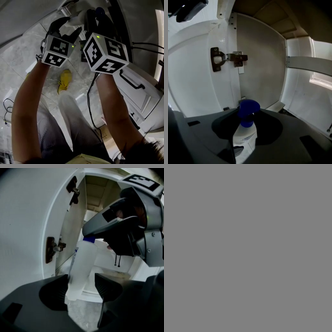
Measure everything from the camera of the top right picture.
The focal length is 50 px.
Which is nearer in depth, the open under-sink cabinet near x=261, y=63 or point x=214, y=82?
Point x=214, y=82.
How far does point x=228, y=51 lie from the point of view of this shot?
~12.2 centimeters.
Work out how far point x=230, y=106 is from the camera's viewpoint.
~14.9 centimeters.
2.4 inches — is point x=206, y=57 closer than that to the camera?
No.
